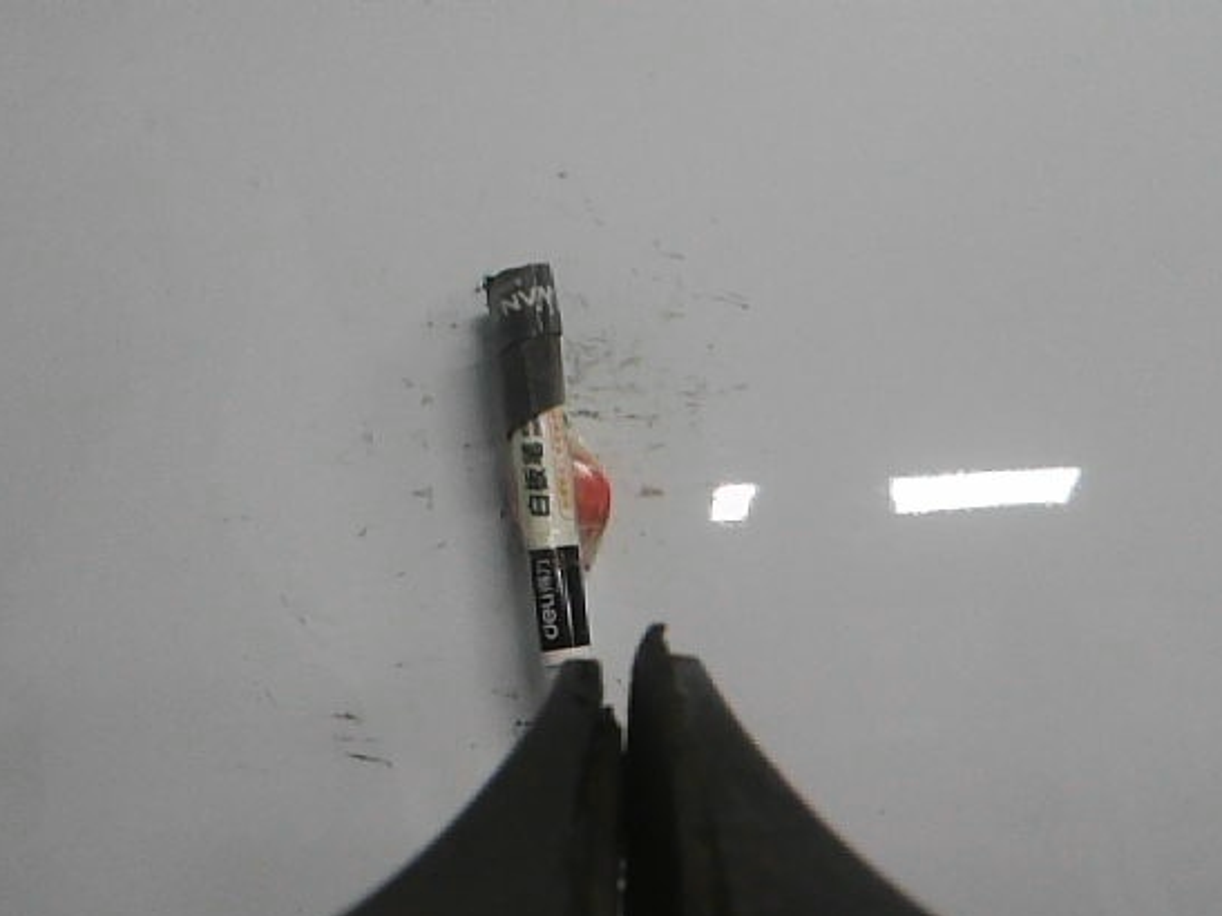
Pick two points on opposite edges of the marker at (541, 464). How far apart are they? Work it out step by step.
Real size ≈ 1.7 cm
Edge pixels: (512, 468), (572, 461)
Size in pixels = √((572 - 512)² + (468 - 461)²) = 60 px
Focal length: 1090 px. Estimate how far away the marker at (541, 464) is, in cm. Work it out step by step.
Distance from the camera = focal length × real size / size in pixels = 1090 × 1.7 / 60 = 30.9 cm
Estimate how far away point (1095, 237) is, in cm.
34.1
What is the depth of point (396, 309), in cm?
33.6
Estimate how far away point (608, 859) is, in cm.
8.9
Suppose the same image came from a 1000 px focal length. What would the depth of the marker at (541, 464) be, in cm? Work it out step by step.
Distance from the camera = focal length × real size / size in pixels = 1000 × 1.7 / 60 = 28.3 cm
